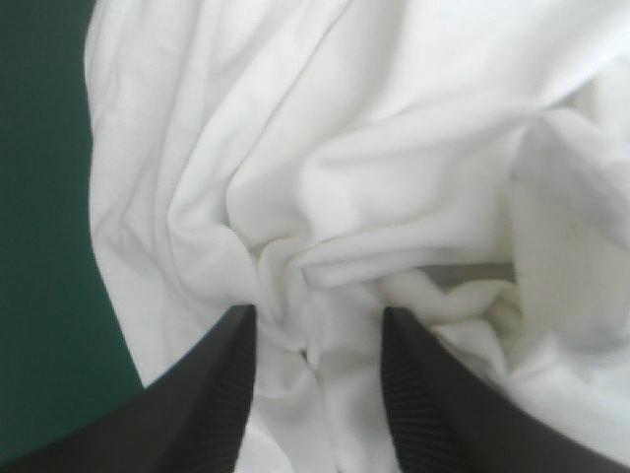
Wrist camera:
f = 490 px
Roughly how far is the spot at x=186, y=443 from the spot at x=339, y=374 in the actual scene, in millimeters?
62 millimeters
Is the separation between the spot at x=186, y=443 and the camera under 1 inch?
no
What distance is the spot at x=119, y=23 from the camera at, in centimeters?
14.1 centimeters
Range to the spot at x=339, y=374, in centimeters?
12.3 centimeters
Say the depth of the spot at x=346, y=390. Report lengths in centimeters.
12.2 centimeters
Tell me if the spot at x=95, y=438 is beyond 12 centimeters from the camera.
no
